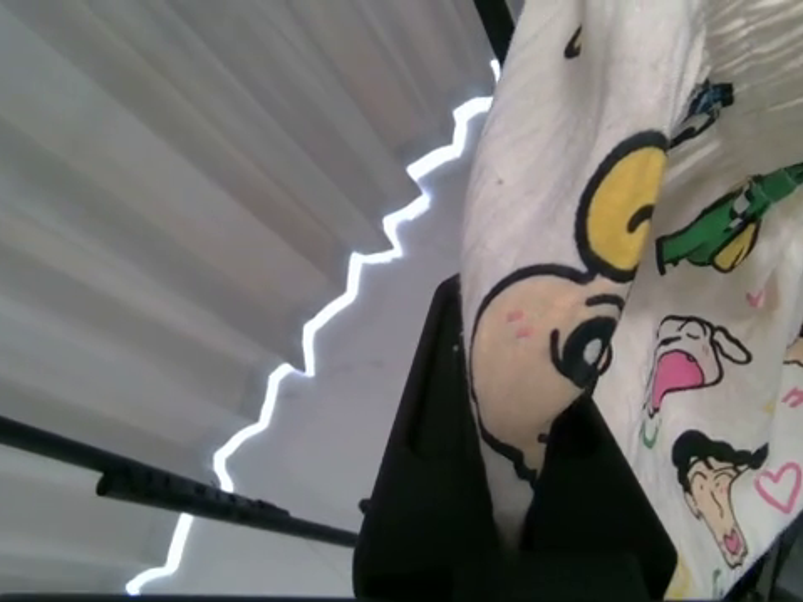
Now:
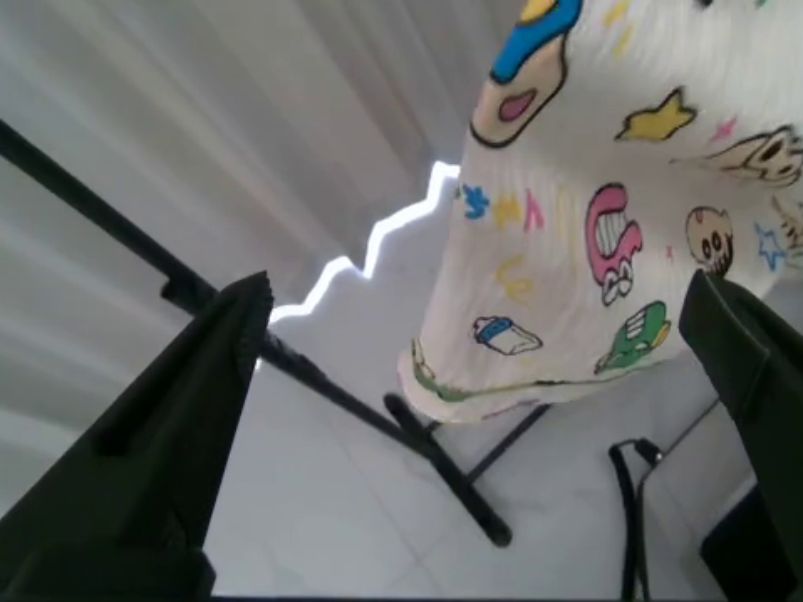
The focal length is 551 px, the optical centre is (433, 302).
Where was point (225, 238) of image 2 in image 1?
[166, 384]
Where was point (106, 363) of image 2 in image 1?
[64, 542]
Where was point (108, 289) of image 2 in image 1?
[52, 467]
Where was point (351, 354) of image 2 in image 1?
[317, 467]
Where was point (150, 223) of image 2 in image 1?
[84, 391]
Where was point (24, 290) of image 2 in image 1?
out of view
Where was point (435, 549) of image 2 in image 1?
out of view
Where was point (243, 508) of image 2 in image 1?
out of view
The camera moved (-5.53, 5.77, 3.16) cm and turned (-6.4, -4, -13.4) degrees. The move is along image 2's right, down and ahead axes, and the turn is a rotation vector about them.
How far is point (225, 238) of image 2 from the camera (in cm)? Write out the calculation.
Match in image 1: (166, 384)
Lens distortion: small
Without the rotation = (166, 384) rotated by (6.4, 4, 13.4) degrees = (209, 264)
Parallax in y = 264 − 238 = 26 px
Pixels from centre = 264 − 302 = -38 px
Depth = (focal length × move down − pixels from centre × move ahead) / parallax = (551 × 5.77 − (-38) × 3.16) / 26 = (3179.27 − (-120.08)) / 26 = 3299.35 / 26 = 126.9 cm
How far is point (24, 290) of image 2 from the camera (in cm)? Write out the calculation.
Match in image 1: out of view, so can't triangulate
Depth ≈ 103.1 cm
